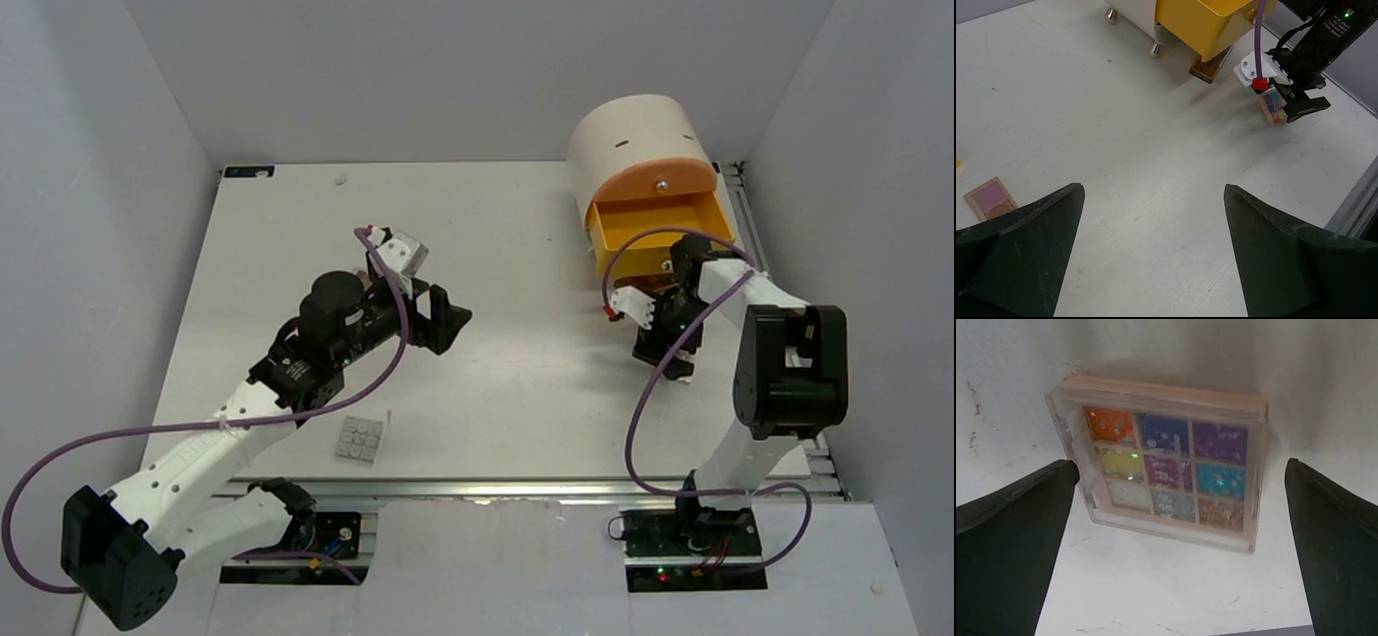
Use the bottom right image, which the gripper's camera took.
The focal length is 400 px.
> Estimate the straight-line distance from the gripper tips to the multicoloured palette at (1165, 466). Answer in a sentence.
Distance from the claw tips to the multicoloured palette at (1165, 466) is estimated at 0.5 cm.
